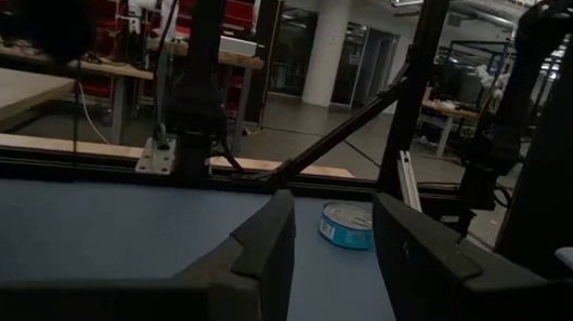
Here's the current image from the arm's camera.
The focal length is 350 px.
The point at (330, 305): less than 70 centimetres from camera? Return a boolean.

true

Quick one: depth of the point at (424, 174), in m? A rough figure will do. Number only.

3.84

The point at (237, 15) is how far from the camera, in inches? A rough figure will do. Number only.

142

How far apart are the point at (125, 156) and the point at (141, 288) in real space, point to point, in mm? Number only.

628

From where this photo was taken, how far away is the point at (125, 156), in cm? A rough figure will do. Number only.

61

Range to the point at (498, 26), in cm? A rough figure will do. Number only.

477

